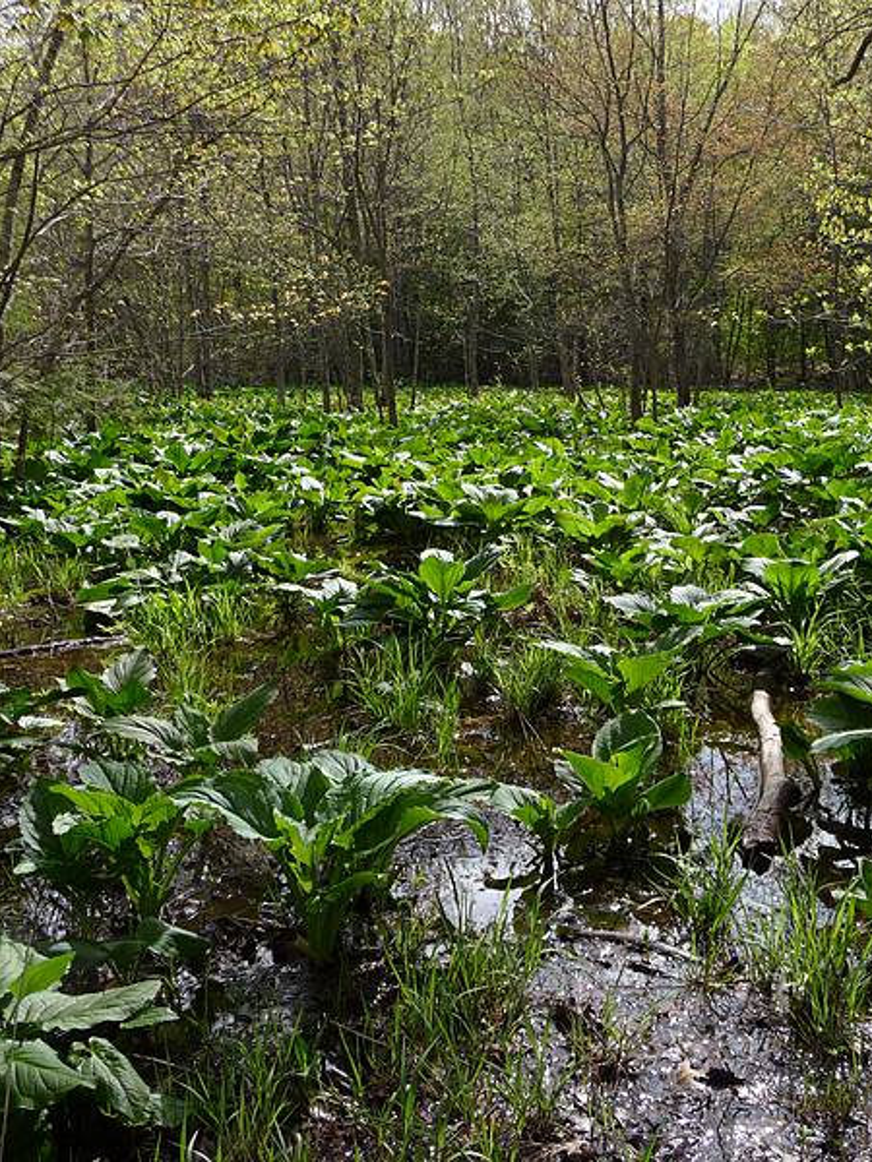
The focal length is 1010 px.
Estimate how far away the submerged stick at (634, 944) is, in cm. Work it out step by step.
Endpoints: (555, 929), (694, 956)
Physical size ~ 37.2 cm
Apparent size = sqrt((694 - 555)**2 + (956 - 929)**2) = 142 px
Distance = focal length * physical size / apparent size = 1010 * 37.2 / 142 = 264.6 cm
